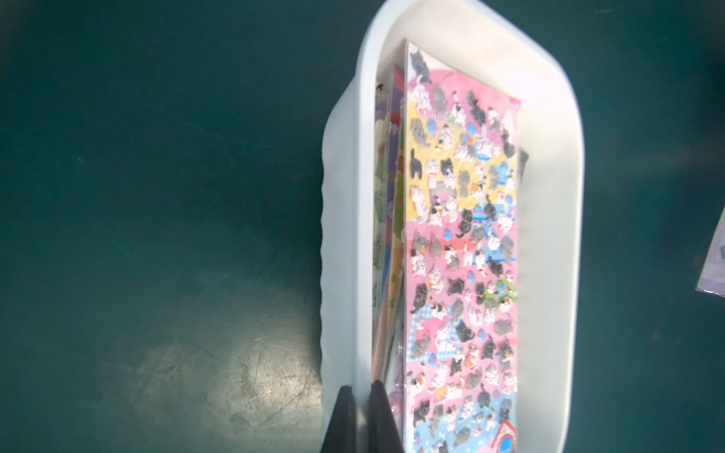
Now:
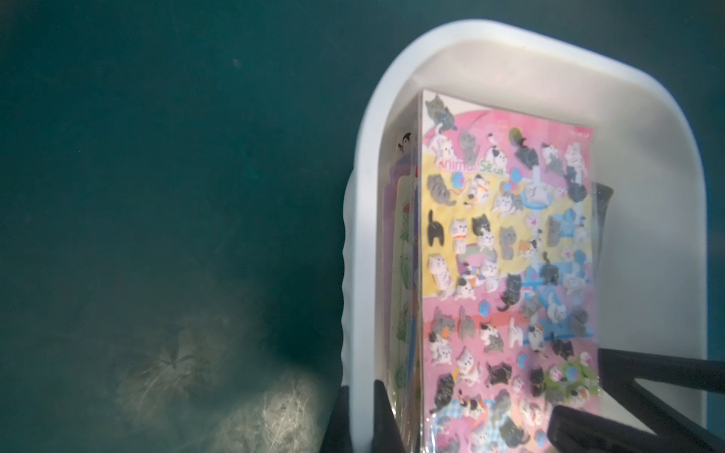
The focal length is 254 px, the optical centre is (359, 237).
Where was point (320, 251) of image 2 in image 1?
[203, 296]
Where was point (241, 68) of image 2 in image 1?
[88, 165]
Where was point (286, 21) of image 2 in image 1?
[117, 108]
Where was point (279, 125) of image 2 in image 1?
[137, 203]
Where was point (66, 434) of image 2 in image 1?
out of view
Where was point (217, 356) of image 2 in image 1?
[137, 390]
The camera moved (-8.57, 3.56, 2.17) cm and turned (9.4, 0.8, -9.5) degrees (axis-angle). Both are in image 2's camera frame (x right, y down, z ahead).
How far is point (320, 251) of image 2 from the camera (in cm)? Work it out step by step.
Same point in image 1: (203, 296)
Lens distortion: small
Corrected for the turn = (203, 296) rotated by (-9.4, -0.8, 9.5) degrees = (179, 314)
Parallax in x = 179 − 320 = -141 px
Pixels from centre = 179 − 359 = -180 px
Depth = (focal length × move right − pixels from centre × move ahead) ÷ parallax = (254 × (-8.57) − (-180) × 2.17) ÷ (-141) = (-2176.78 − (-390.6)) ÷ (-141) = -1786.18 ÷ (-141) = 12.7 cm
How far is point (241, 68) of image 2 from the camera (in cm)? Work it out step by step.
Same point in image 1: (88, 165)
Lens distortion: small, but non-square pixels can throw off triangulation
Estimated depth ≈ 11.8 cm
